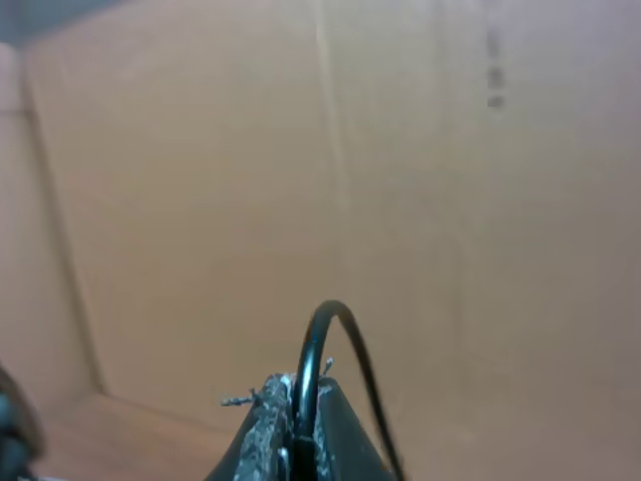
Q: need distance the brown cardboard wall near (425,159) to pixel (36,148)
Round it.
A: about 33 inches
Q: Where along the depth axis is the brown cardboard wall near (425,159), counting from the camera? Round it.
A: about 20 inches
Q: What's the depth of pixel (87,341) in this frame? Round it.
A: about 38 inches
